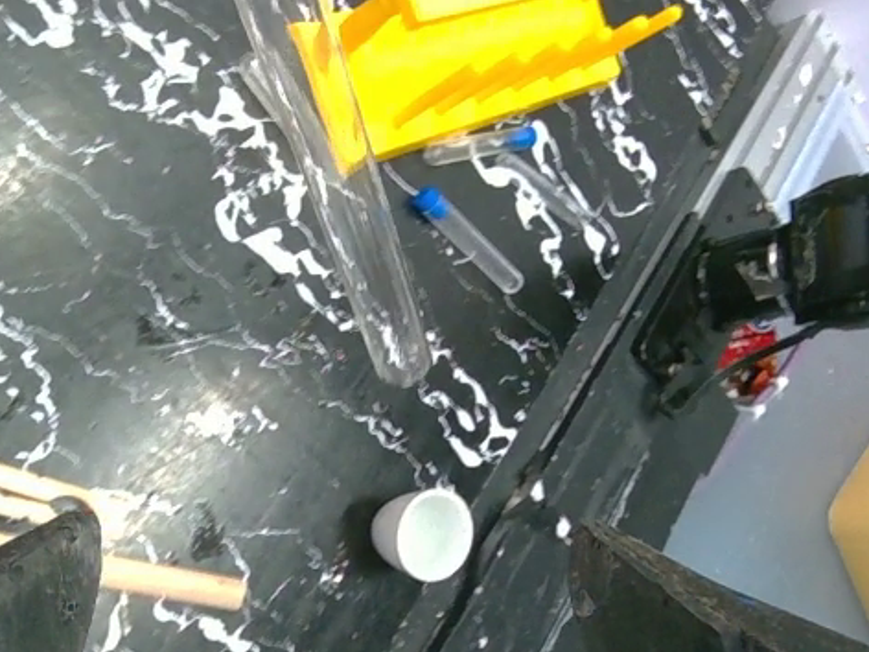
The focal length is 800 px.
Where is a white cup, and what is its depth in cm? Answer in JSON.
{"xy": [424, 527], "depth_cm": 39.1}
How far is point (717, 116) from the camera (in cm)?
60.2
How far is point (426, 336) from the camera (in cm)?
44.5
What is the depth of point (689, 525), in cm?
56.0
